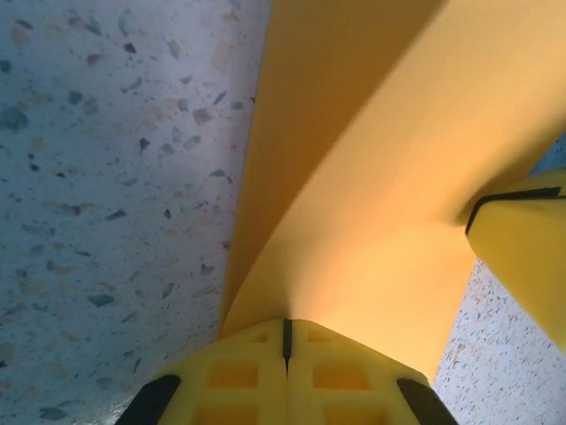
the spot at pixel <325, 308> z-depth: 9 cm
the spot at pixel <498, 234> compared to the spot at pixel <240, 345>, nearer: the spot at pixel <240, 345>
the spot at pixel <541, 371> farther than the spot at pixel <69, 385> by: 15 cm
